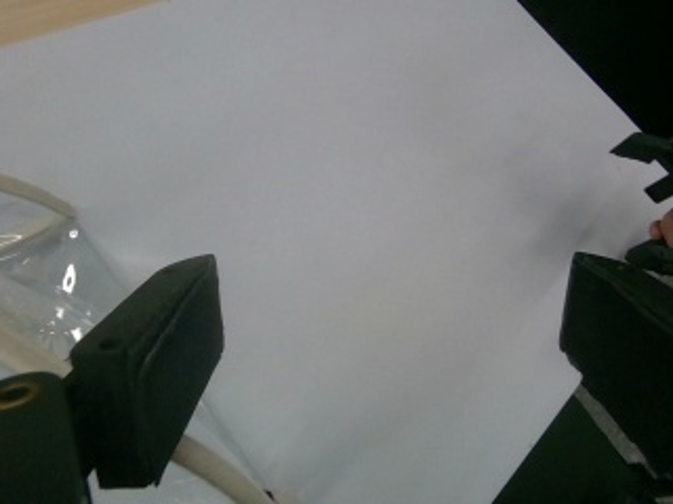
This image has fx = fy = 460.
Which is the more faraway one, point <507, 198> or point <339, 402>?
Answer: Point <507, 198>, by depth.
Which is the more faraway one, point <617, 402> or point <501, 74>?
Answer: Point <501, 74>, by depth.
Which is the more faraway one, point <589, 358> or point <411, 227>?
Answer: Point <411, 227>, by depth.
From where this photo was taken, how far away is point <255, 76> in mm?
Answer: Its depth is about 414 millimetres.
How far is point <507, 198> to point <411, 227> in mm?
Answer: My estimate is 119 millimetres.
